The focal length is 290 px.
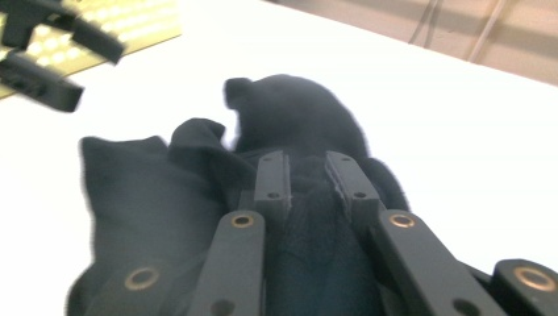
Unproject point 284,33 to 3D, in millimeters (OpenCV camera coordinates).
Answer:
(11, -185, 421)

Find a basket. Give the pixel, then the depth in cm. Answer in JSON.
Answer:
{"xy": [133, 20], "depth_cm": 35.3}

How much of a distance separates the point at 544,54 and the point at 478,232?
1.36 m

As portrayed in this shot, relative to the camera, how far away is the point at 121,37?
0.35 metres

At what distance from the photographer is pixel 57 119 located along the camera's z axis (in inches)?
10.92

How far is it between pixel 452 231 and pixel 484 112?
16.4cm

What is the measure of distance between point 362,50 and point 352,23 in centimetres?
127.0

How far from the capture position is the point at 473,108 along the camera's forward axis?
0.29 meters

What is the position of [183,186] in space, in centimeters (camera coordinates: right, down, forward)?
(-4.8, 1.4, 14.5)

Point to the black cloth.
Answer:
[290,119]

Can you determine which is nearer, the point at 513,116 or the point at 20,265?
the point at 20,265

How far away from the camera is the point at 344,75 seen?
33.6 centimetres

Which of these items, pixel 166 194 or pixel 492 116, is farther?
pixel 492 116

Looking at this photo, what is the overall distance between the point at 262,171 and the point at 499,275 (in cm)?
6.6

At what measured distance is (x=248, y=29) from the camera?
16.95 inches

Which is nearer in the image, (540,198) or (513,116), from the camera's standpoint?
(540,198)

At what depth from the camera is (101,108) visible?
0.952ft

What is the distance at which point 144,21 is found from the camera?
0.36 metres

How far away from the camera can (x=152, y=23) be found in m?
0.37
